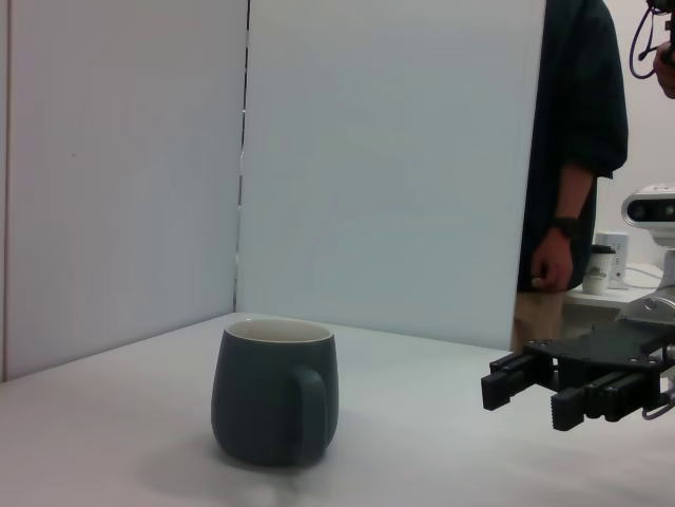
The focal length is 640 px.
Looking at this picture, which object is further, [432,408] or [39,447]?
[432,408]

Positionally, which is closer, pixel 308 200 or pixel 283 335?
pixel 283 335

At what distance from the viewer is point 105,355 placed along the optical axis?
2.300 ft

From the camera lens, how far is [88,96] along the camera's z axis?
63.4cm

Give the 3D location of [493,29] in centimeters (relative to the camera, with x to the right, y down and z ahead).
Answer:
(20.0, -28.0, 79.8)

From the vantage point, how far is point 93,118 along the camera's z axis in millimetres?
643

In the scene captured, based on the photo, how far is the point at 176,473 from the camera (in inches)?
16.94

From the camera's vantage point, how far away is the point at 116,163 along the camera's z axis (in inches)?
26.87

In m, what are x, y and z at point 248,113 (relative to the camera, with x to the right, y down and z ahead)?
(-0.118, -0.205, 0.925)

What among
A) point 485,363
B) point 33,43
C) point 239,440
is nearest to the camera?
point 239,440

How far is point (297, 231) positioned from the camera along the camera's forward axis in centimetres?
91.8

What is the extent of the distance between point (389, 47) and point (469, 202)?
229mm

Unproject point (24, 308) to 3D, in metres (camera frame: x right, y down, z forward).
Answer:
(-0.277, 0.048, 0.589)

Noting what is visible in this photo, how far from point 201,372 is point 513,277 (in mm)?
408

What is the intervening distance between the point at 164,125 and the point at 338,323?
1.178 ft

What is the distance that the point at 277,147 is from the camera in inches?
36.01

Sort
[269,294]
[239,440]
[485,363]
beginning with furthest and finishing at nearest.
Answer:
[269,294] > [485,363] > [239,440]

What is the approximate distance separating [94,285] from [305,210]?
1.085ft

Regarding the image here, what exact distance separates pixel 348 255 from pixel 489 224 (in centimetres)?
19.7

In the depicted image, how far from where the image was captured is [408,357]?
2.508 ft

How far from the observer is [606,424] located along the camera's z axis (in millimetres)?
575

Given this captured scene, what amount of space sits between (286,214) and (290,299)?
123 mm
